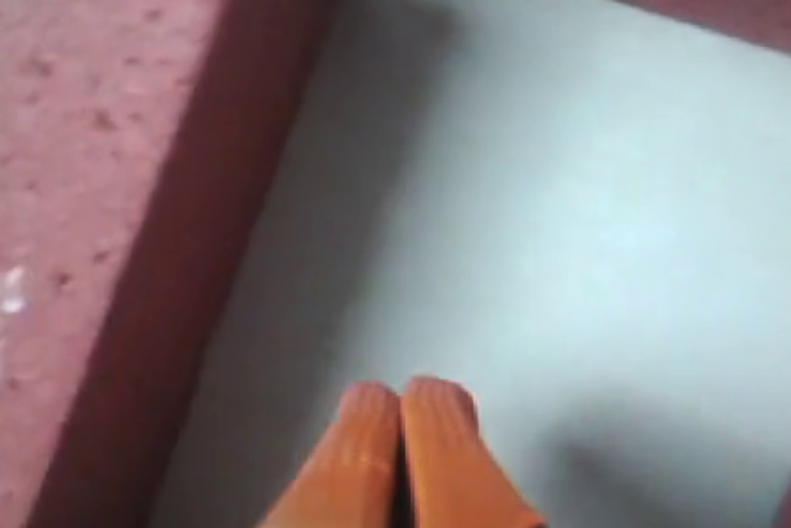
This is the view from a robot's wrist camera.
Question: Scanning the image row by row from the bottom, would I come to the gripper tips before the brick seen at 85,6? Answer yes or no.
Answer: yes

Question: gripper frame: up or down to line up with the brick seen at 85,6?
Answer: up

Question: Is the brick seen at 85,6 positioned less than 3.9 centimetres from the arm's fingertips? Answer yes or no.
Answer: no

